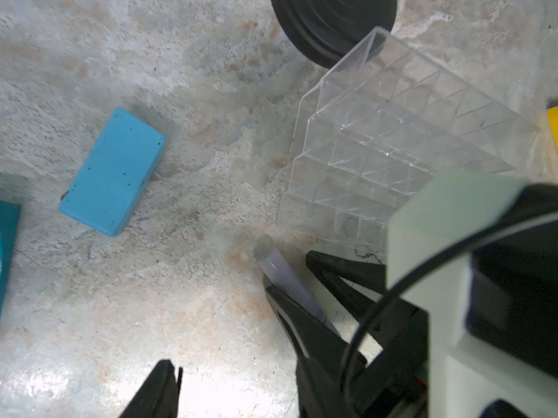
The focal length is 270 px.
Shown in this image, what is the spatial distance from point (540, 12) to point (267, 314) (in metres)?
0.457

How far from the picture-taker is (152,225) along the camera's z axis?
0.157 meters

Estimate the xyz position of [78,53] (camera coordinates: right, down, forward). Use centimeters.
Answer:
(-11.8, -8.6, 14.4)

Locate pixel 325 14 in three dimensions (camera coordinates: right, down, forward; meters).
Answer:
(0.032, -0.131, 0.207)

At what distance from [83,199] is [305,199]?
14.6 centimetres

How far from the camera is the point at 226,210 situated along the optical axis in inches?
7.07

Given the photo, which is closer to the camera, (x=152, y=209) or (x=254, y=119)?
(x=152, y=209)

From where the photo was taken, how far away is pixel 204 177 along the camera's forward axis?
0.174 meters

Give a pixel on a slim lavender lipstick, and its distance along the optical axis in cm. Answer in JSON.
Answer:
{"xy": [282, 271], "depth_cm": 18.9}

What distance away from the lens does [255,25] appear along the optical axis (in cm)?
19.9

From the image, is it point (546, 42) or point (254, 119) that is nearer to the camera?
point (254, 119)

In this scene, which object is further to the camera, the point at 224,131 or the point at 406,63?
the point at 406,63

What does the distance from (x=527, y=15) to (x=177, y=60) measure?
408 millimetres

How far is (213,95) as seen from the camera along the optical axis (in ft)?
0.594

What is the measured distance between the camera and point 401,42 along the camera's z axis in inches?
10.49

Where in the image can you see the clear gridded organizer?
(397, 144)

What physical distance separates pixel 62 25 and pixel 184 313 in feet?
0.579

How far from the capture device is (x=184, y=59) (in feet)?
0.568

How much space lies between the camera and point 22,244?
0.408 feet

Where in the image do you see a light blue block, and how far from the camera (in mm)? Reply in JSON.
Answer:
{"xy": [113, 171], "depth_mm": 124}
